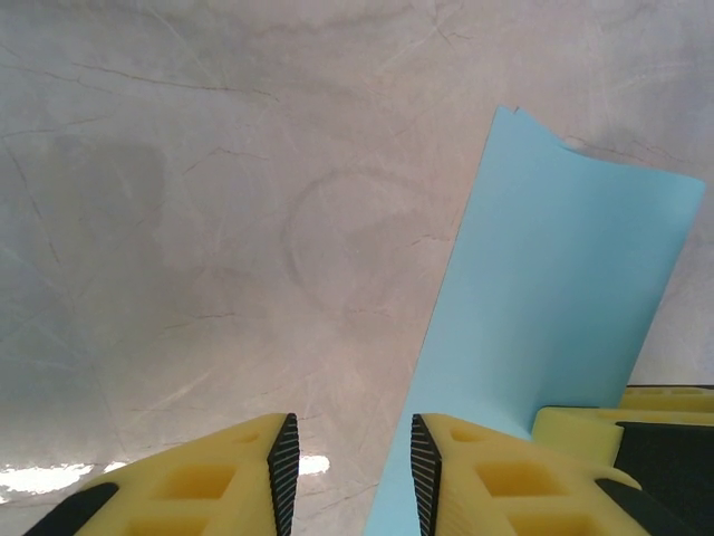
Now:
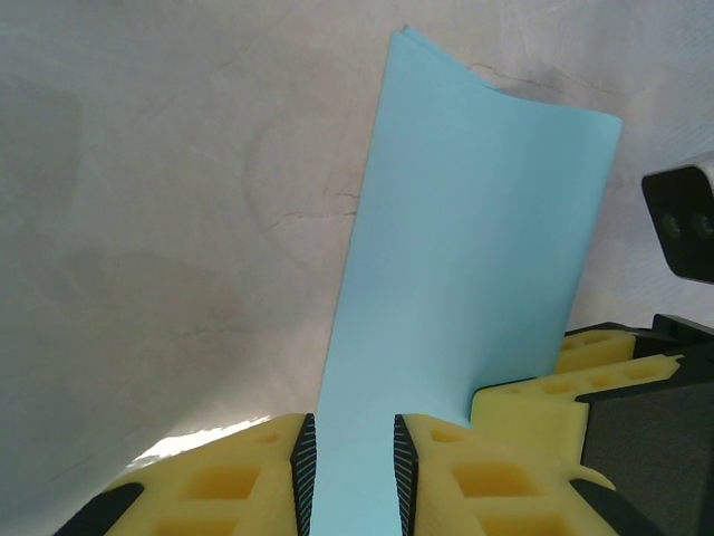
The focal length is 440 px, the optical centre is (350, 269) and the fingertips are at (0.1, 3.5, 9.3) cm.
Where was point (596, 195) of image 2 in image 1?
[672, 248]
